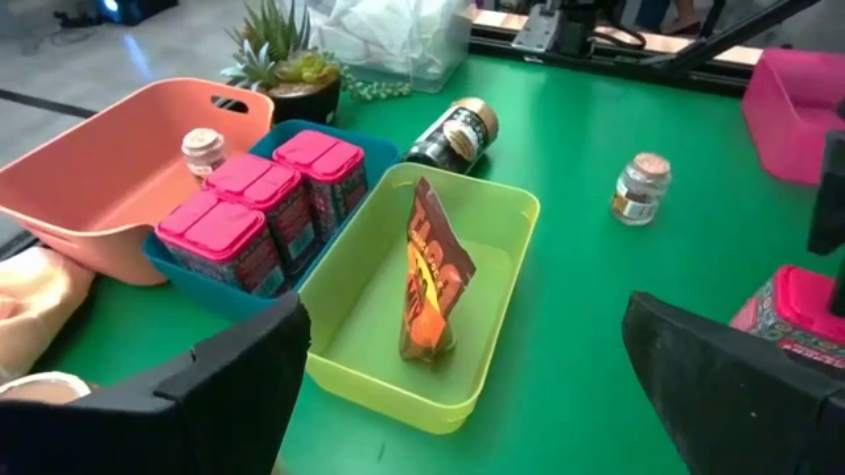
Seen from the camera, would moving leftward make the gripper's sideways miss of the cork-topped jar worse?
yes
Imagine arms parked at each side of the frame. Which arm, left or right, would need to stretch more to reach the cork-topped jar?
left
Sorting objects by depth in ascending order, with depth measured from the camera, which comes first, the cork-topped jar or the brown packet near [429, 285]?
the brown packet
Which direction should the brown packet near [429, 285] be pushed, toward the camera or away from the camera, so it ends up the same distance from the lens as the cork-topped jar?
away from the camera
